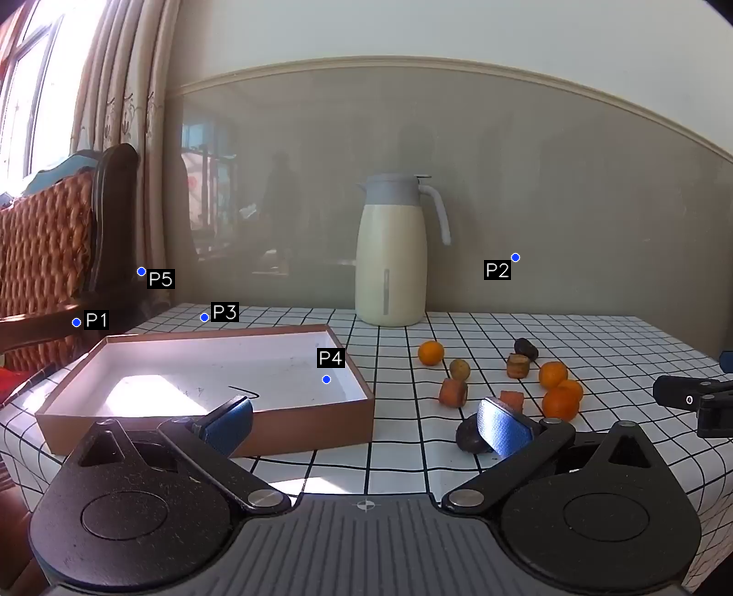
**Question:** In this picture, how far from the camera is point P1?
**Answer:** ~45.6 centimetres

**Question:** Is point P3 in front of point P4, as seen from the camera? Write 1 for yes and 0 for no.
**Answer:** 0

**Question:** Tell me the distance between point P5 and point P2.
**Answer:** ~89.0 centimetres

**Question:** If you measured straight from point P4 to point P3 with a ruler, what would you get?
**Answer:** ~37.9 centimetres

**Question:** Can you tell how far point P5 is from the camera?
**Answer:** ~71.3 centimetres

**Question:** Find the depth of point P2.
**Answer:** ~70.8 centimetres

